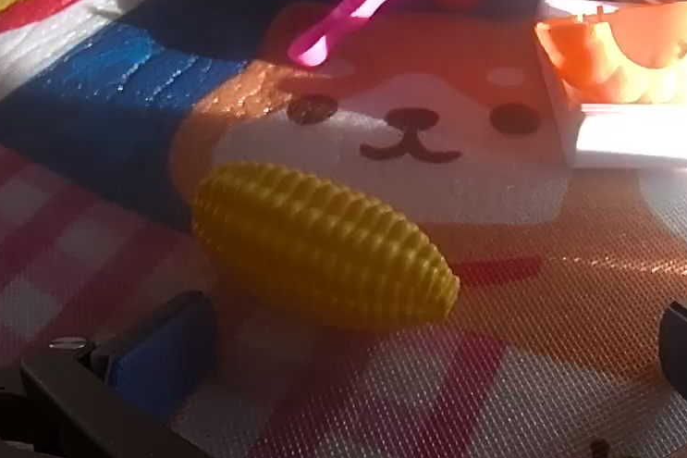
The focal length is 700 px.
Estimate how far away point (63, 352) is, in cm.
8.9
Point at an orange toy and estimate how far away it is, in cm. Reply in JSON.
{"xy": [626, 55], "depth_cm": 19.5}
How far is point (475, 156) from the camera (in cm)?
20.5
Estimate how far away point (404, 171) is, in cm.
19.9
